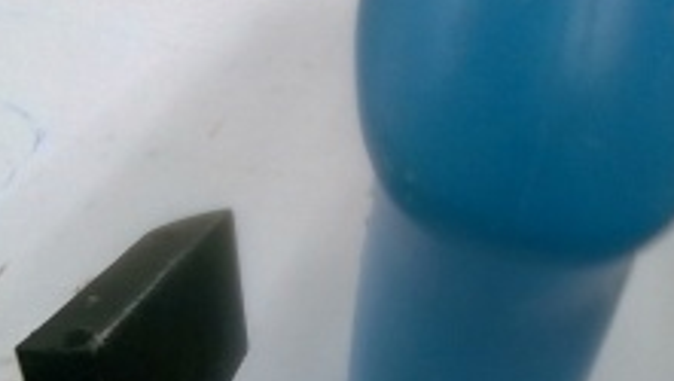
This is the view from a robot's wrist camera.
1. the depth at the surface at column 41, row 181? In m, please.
Roughly 0.283m.
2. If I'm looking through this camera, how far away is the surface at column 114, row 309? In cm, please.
7.7cm.
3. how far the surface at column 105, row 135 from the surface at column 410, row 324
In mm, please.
My estimate is 237mm.
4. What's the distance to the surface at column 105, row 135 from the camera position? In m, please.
It's roughly 0.306m from the lens.
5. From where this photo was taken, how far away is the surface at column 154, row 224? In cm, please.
About 26.6cm.
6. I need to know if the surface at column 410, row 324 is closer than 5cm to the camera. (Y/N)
N
